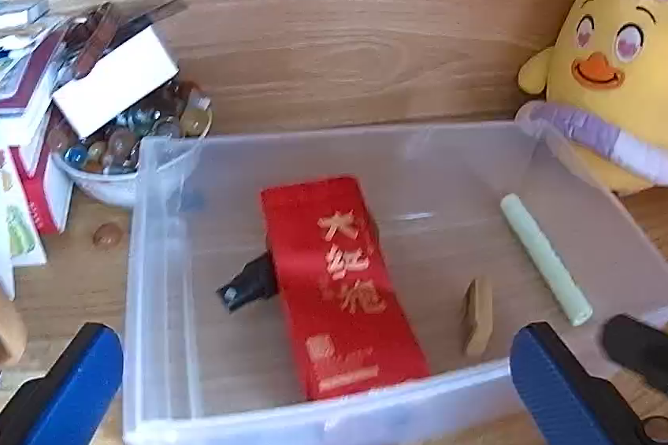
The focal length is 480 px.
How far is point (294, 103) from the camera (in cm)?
38.3
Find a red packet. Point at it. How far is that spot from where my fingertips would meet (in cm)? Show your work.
Where the fingertips would meet: pixel (316, 318), depth ≈ 13.1 cm
Red packet: pixel (354, 342), depth ≈ 21.1 cm
Forward = object depth - fingertip depth = 21.1 - 13.1 = 8.0 cm
Right of the fingertips ≈ 1.7 cm
Down from the fingertips ≈ 3.3 cm
Distance = √(forward² + right² + down²) = √(8.0² + 1.7² + 3.3²) = 8.8 cm
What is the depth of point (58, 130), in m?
0.270
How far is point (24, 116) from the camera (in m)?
0.225
